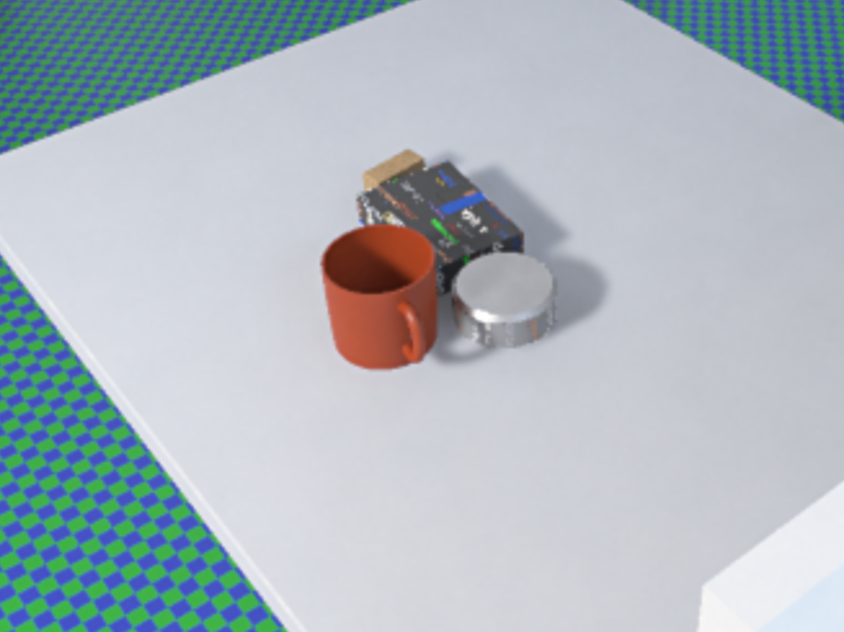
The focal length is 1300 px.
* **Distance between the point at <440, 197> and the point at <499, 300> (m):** 0.148
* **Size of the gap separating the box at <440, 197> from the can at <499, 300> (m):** 0.007
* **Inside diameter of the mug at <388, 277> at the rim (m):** 0.082
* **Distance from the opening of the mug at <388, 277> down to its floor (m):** 0.076
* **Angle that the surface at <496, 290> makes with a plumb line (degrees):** 90
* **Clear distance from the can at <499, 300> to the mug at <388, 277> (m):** 0.012
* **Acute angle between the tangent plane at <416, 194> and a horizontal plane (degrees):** 0
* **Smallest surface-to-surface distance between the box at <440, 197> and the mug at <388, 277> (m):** 0.007
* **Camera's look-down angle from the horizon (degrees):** 42
